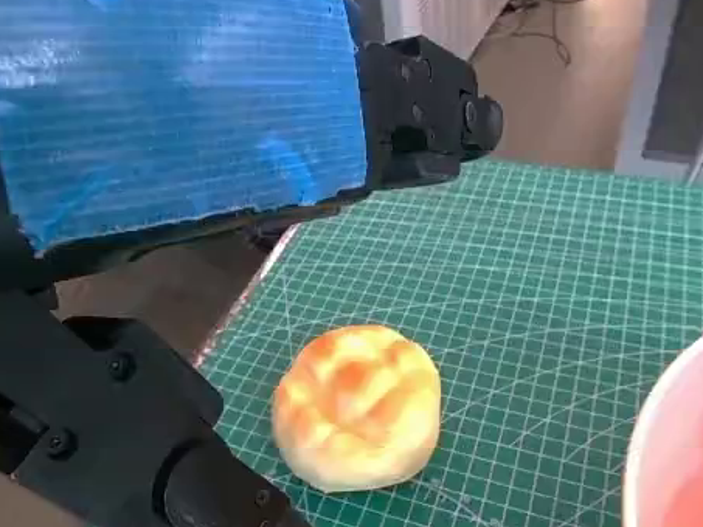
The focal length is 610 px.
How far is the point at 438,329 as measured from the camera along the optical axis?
33.8 cm

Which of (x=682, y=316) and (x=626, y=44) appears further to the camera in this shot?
(x=626, y=44)

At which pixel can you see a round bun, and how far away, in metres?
[359, 406], 0.253 metres

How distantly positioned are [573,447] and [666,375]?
102mm

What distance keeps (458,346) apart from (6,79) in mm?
293

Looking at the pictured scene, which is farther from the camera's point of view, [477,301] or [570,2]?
[570,2]

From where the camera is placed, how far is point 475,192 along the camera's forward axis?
16.90 inches

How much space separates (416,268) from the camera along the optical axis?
14.83 inches

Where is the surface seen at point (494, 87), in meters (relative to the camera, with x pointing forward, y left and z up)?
(2.039, -0.473, 0.580)

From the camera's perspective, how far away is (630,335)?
318 mm

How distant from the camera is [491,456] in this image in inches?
10.82

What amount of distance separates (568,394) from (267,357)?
160mm

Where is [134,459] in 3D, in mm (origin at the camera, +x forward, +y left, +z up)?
(83, 30, -27)

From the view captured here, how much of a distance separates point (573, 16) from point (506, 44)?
14.33 inches

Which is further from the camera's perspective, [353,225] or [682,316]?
[353,225]

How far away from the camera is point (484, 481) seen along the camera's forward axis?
0.266 m

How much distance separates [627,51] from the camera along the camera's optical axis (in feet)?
7.012

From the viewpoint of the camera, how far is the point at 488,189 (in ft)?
1.413
